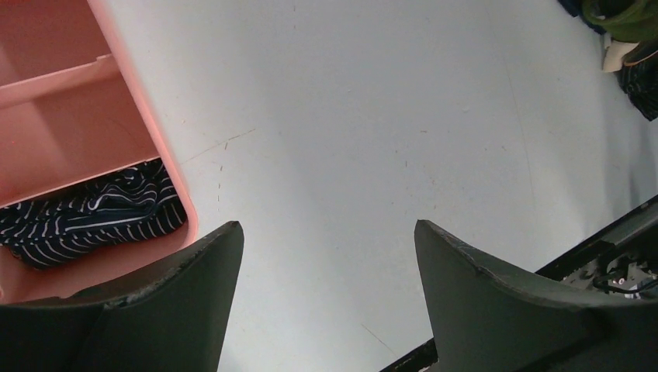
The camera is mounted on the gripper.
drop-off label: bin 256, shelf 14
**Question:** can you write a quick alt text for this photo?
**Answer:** a gripper over a white surface, with a striped navy cloth in a pink divided tray on the left and more cloth at the top right.

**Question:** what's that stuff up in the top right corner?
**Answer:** a pile of cloth

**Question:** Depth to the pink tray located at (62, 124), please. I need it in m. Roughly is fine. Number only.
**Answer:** 0.24

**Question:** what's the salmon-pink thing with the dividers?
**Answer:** it's a tray with separate compartments.

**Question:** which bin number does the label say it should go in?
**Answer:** it should go in bin 256.

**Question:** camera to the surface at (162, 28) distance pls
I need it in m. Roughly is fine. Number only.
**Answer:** 0.25

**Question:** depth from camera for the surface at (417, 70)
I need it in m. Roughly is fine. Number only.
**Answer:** 0.33

